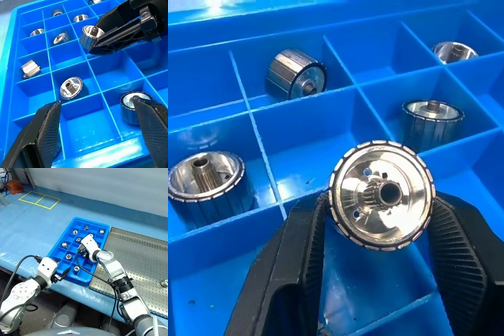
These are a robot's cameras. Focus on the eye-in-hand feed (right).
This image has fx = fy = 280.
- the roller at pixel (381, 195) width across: 34 millimeters
